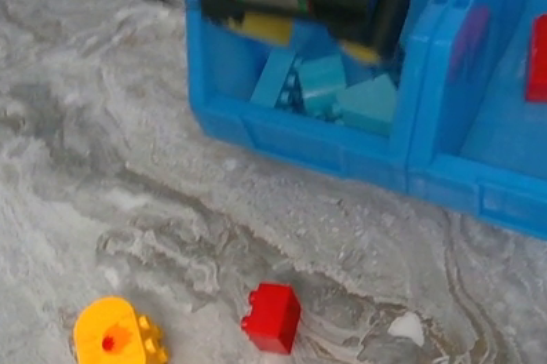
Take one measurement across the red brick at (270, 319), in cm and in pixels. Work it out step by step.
Physical size ≈ 4.0 cm
Edges: (262, 350), (280, 284)
Size in pixels = √((280 − 262)² + (350 − 284)²) = 68 px
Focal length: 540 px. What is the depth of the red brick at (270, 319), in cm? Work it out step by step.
Distance from the camera = focal length × physical size ÷ size in pixels = 540 × 4.0 ÷ 68 = 31.8 cm
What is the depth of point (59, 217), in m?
0.40
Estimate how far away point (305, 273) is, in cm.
34.2
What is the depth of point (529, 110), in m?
0.37
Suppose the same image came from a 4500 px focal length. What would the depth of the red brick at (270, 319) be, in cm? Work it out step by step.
Distance from the camera = focal length × physical size ÷ size in pixels = 4500 × 4.0 ÷ 68 = 264.7 cm
